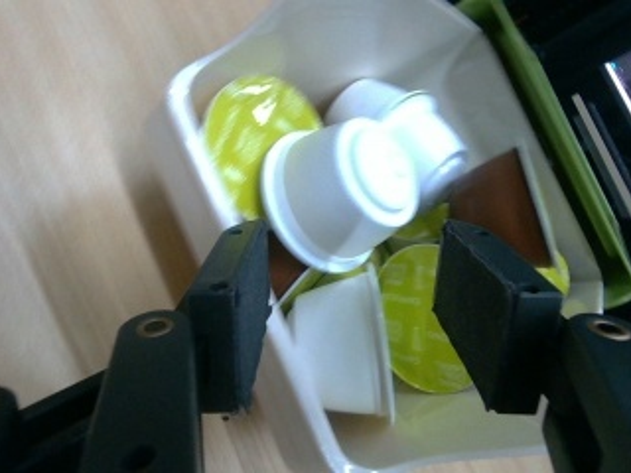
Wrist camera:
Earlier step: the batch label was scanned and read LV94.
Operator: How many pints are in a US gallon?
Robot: 8 pints
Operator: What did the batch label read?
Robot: LV94
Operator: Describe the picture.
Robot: Black gripper fingers are positioned over a white container holding white and brown capsules, some with green lids, on a light wood-grain surface.
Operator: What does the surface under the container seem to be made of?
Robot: Light wood or wood laminate
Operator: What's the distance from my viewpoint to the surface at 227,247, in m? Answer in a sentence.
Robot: The range from the camera to the surface at 227,247 is 0.085 metres.
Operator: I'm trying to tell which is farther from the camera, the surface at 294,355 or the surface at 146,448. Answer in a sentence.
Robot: Out of the surface at 294,355 and the surface at 146,448, the one further from the camera is the surface at 294,355.
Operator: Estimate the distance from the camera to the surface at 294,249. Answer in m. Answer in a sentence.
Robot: The estimated depth of the surface at 294,249 from the camera is 0.137 metres.
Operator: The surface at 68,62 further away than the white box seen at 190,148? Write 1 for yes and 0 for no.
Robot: 1
